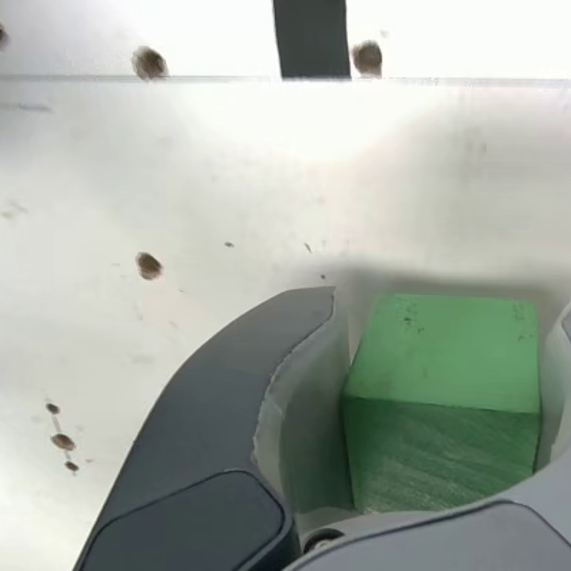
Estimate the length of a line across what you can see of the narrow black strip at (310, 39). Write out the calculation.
True size ~ 1.9 cm
Endpoints: (276, 40), (346, 38)
Size in pixels = sqrt((346 - 276)**2 + (40 - 38)**2) = 70 px
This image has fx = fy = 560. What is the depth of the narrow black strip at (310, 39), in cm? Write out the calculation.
Distance = focal length * true size / size in pixels = 560 * 1.9 / 70 = 15.2 cm
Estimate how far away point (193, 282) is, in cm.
20.0
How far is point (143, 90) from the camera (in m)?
0.167
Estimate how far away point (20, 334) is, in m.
0.233
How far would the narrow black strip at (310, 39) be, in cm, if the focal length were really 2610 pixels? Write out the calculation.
Distance = focal length * true size / size in pixels = 2610 * 1.9 / 70 = 70.8 cm
